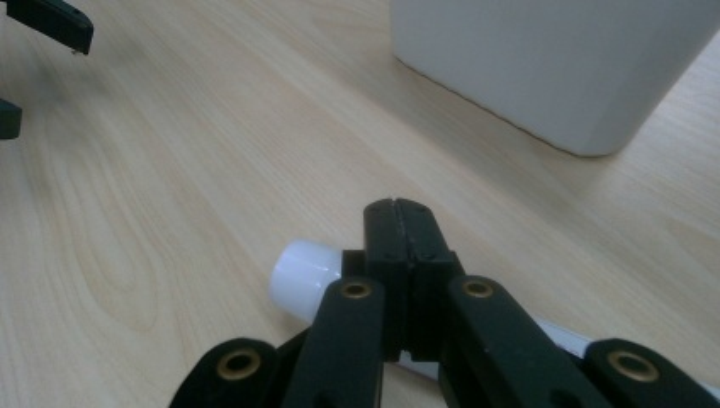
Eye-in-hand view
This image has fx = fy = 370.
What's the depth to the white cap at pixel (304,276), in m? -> Roughly 0.125 metres from the viewpoint.
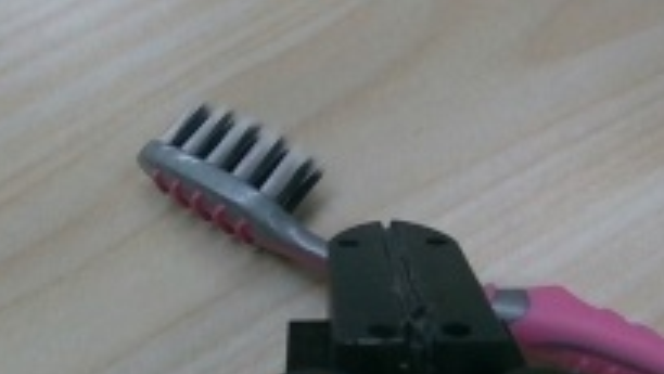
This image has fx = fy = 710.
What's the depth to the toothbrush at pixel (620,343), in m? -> Roughly 0.088 metres from the viewpoint.
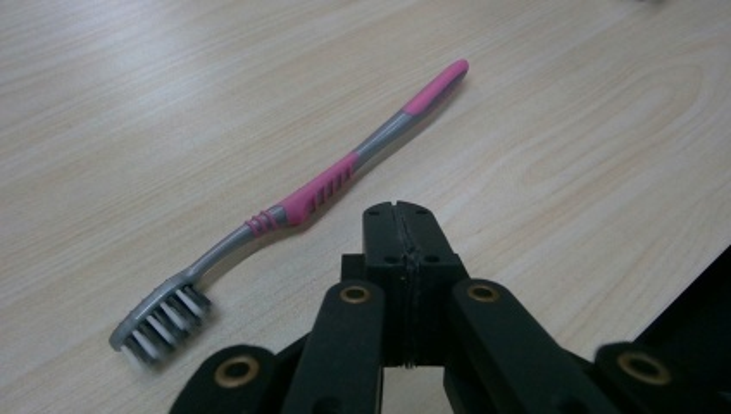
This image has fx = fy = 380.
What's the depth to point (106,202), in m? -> Roughly 0.160 metres from the viewpoint.
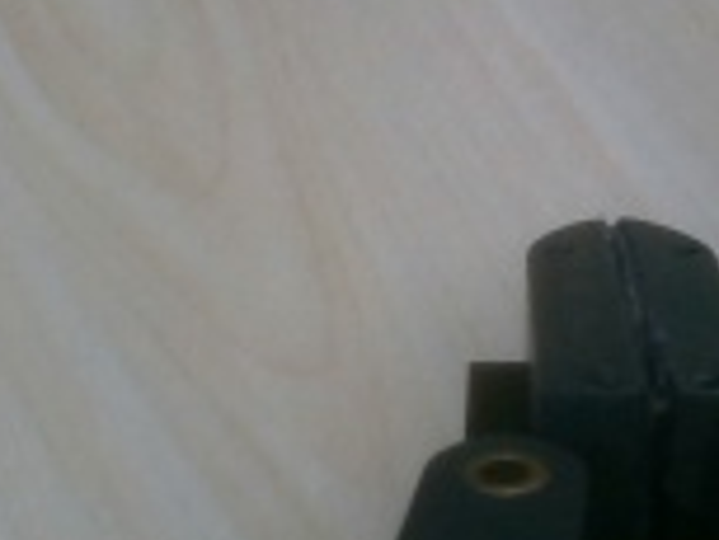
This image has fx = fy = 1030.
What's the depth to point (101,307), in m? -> Roughly 0.141 metres from the viewpoint.
